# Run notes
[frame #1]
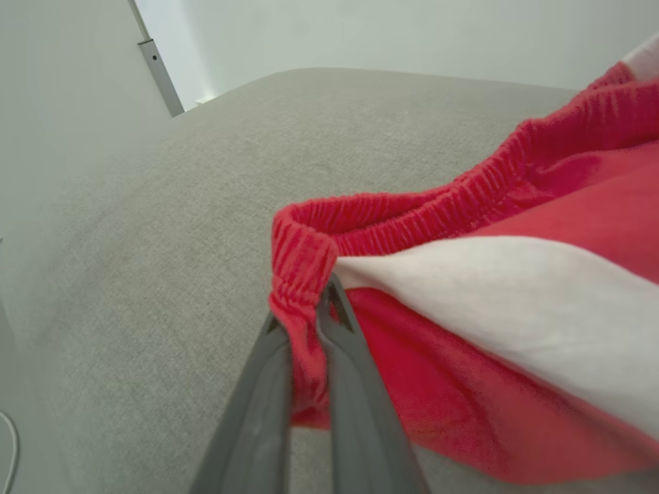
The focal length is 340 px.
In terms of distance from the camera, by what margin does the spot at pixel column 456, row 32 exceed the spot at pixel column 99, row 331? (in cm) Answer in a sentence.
The range offset of the spot at pixel column 456, row 32 beyond the spot at pixel column 99, row 331 is 34.0 cm.

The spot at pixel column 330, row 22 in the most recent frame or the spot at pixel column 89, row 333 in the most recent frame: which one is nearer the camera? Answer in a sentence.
Of the spot at pixel column 330, row 22 in the most recent frame and the spot at pixel column 89, row 333 in the most recent frame, nearest the camera position is the spot at pixel column 89, row 333 in the most recent frame.

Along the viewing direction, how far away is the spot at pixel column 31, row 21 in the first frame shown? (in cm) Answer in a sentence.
From the lens, the spot at pixel column 31, row 21 in the first frame shown is about 72.7 cm away.

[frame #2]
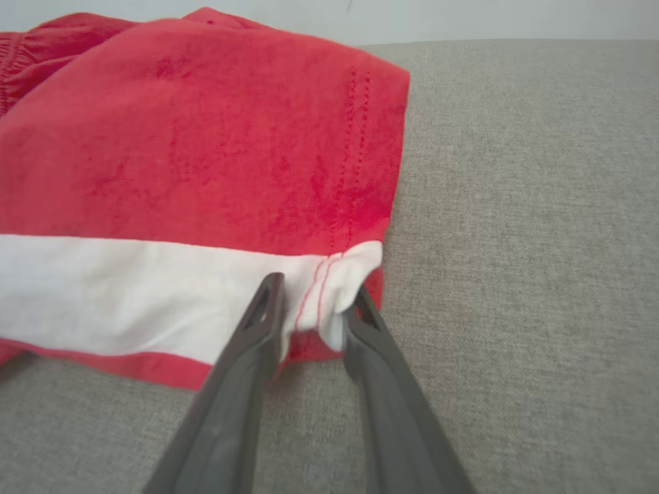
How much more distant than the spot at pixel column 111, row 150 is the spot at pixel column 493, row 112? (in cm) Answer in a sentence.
Relative to the camera, the spot at pixel column 493, row 112 is deeper than the spot at pixel column 111, row 150 by 4.9 cm.

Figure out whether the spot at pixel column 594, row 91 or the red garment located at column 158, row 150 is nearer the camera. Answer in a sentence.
Comparing the red garment located at column 158, row 150 and the spot at pixel column 594, row 91, the smaller distance from the camera belongs to the red garment located at column 158, row 150.

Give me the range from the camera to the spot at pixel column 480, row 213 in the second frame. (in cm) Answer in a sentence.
The spot at pixel column 480, row 213 in the second frame sits 12.9 cm from the camera.

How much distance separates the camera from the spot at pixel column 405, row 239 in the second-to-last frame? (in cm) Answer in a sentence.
By my estimate, the spot at pixel column 405, row 239 in the second-to-last frame is 13.5 cm from the camera.

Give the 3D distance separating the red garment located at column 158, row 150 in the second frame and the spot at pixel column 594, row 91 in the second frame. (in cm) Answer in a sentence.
The actual distance between the red garment located at column 158, row 150 in the second frame and the spot at pixel column 594, row 91 in the second frame is close to 21.0 cm.

